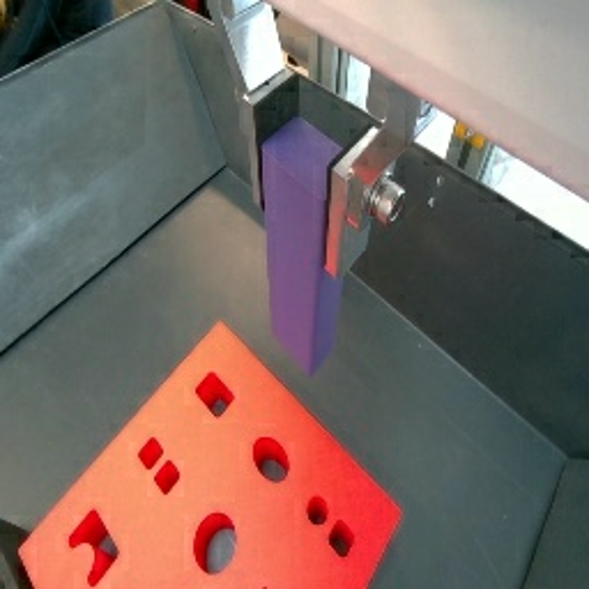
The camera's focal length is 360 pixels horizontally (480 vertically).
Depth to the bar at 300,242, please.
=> The camera is 144 millimeters from the bar at 300,242.
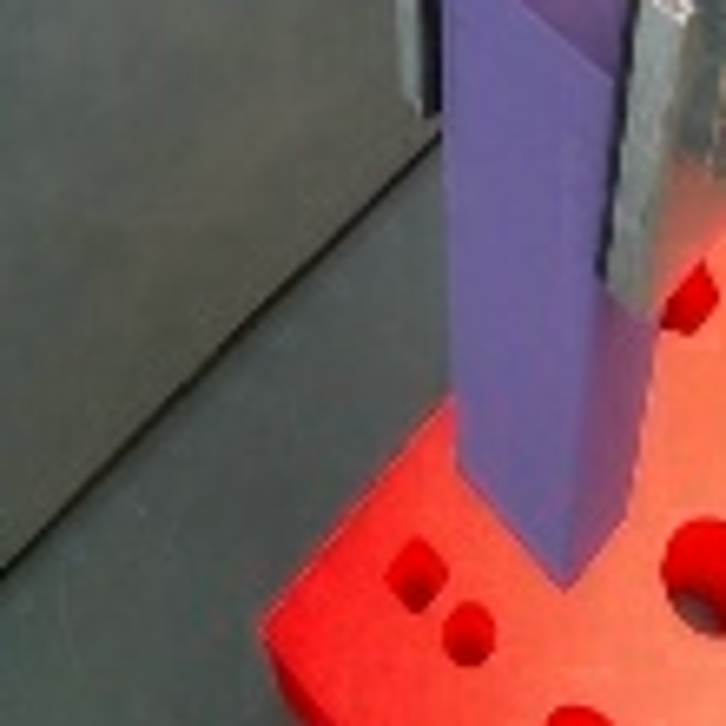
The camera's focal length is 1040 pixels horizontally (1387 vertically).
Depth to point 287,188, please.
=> The camera is 471 millimeters from point 287,188.
